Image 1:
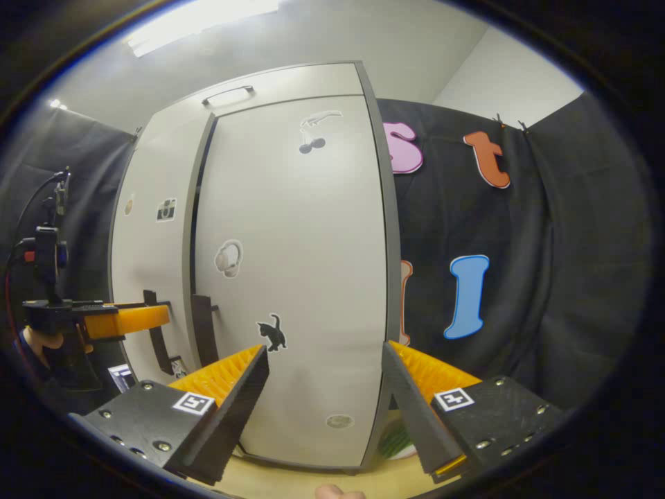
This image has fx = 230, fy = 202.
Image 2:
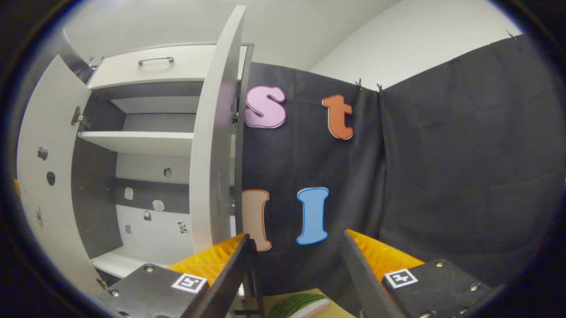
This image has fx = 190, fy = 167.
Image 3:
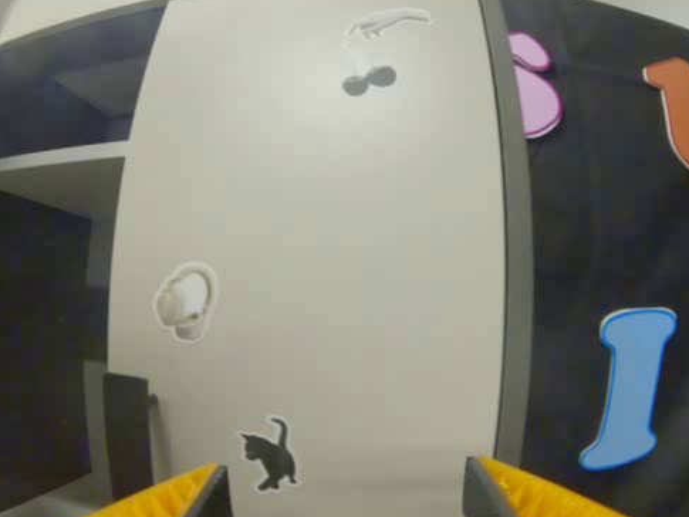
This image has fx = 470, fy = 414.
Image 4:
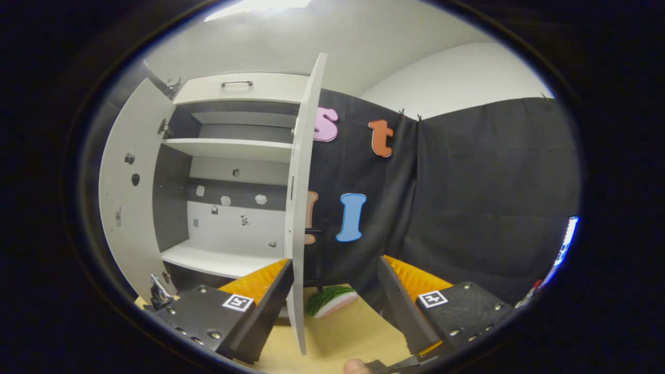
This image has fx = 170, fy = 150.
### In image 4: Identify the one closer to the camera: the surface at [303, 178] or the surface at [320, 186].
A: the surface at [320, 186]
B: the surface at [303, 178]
B

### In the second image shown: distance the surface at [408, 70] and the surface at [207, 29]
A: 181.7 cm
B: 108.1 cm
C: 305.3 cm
A

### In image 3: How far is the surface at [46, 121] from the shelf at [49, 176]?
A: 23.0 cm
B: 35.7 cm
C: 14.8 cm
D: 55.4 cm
C

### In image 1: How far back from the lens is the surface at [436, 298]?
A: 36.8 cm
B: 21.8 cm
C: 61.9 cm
C

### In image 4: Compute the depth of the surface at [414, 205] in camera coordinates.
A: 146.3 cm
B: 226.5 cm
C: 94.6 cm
C

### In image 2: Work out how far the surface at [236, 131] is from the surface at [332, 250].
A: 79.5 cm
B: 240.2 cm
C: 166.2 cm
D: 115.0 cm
A

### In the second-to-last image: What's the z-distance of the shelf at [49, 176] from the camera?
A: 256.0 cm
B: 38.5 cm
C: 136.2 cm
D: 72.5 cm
B

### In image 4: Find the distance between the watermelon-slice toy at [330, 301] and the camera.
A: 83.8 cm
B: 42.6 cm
A

